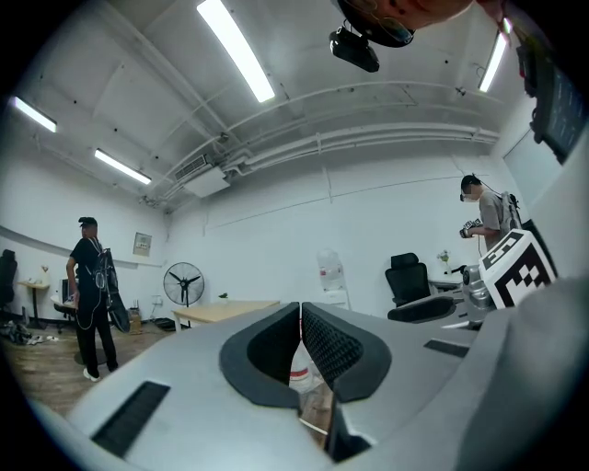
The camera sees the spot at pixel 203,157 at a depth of 6.0 ft.
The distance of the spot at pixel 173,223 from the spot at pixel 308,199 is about 12.6 ft.
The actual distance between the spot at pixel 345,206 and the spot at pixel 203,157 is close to 7.6 ft.
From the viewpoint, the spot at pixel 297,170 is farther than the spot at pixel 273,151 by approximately 1.7 ft.
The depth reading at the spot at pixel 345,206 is 6.2 ft.
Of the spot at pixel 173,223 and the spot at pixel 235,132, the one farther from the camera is the spot at pixel 173,223.
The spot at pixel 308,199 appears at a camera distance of 6.8 ft.
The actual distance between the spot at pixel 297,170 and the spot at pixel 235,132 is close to 4.4 ft.
